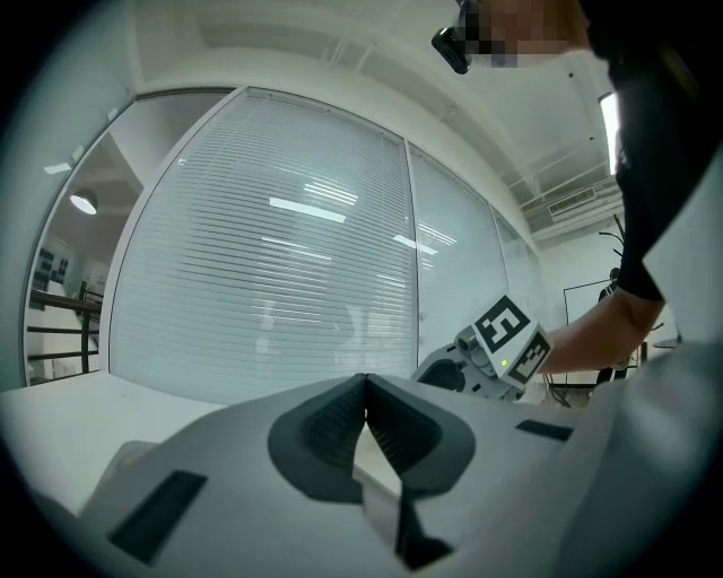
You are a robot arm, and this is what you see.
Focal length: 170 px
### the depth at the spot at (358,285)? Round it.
Somewhere near 24 in.

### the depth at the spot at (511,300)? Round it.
Somewhere near 6 in.

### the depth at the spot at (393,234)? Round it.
Somewhere near 29 in.

